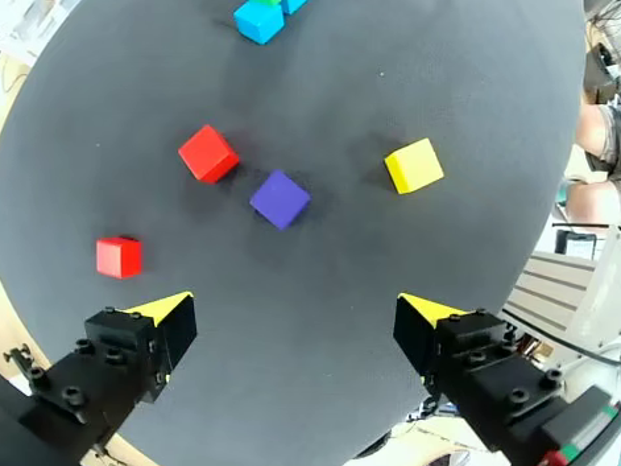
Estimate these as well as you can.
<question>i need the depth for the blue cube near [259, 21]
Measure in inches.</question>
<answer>7.6</answer>
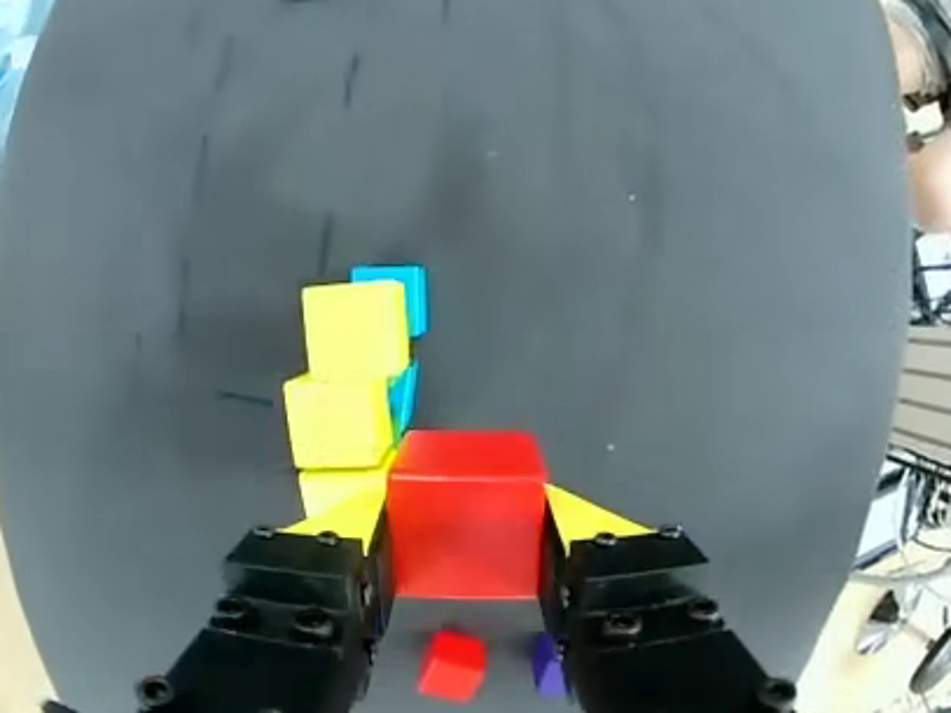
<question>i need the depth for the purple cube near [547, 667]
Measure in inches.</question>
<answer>8.3</answer>
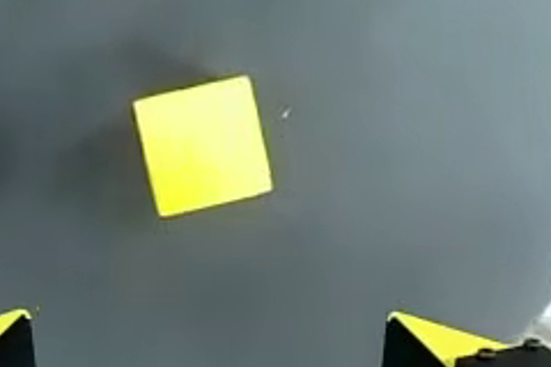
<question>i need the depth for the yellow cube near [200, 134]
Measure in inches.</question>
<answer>4.8</answer>
